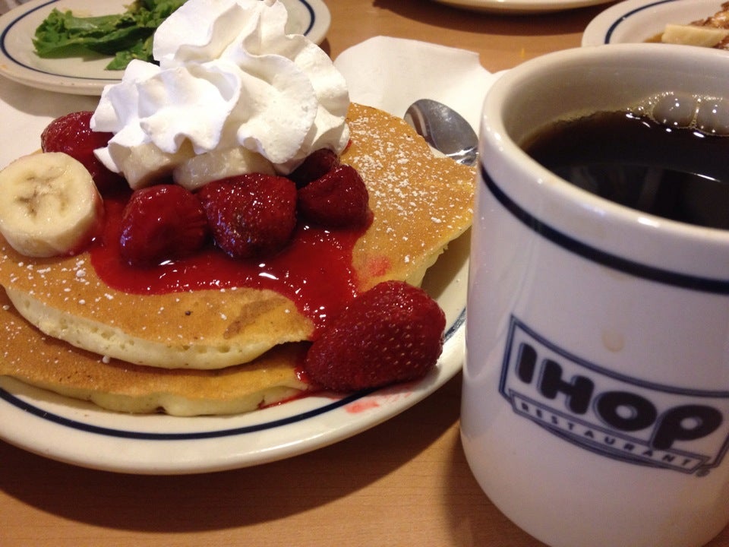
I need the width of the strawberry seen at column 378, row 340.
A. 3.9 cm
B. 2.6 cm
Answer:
B
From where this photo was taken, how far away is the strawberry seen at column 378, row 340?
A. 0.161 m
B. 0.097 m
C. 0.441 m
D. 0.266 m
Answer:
D
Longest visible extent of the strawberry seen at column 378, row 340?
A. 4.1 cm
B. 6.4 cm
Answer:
A
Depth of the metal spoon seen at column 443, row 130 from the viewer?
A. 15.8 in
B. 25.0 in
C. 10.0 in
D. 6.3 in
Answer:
A
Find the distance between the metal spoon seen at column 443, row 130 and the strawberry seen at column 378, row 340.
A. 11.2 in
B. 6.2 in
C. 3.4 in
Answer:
B
